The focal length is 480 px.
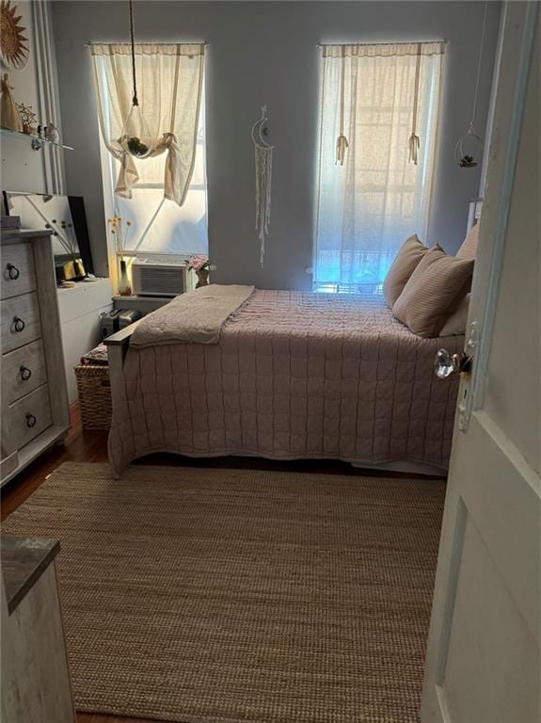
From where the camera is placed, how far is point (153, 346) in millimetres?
2354

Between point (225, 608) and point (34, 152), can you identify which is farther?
point (34, 152)

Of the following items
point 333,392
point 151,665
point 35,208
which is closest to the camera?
point 151,665

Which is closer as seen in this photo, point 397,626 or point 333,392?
point 397,626

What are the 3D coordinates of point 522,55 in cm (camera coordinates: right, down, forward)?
(37, -45, 71)

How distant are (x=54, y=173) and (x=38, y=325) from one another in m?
1.94

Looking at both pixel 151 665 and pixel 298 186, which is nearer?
pixel 151 665

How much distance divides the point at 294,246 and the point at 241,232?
0.46 meters

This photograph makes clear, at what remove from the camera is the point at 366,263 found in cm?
383

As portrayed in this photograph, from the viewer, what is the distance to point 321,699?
50.8 inches

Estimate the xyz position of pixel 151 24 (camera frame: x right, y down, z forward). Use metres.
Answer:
(-0.88, -2.52, 3.61)

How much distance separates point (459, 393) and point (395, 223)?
307cm

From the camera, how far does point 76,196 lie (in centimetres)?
390

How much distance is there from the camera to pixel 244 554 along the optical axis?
183 cm

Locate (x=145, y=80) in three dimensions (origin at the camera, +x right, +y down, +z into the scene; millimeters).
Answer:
(-949, -2130, 3666)

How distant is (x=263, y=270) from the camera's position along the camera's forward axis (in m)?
4.03

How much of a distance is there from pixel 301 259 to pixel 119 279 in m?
1.60

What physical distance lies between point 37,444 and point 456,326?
2103 mm

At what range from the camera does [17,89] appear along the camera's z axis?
328 centimetres

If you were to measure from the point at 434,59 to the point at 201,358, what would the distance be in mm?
2826

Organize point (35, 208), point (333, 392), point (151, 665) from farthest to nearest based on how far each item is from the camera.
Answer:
1. point (35, 208)
2. point (333, 392)
3. point (151, 665)

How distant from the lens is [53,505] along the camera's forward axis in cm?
212

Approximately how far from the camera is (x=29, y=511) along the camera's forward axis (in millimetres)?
2070
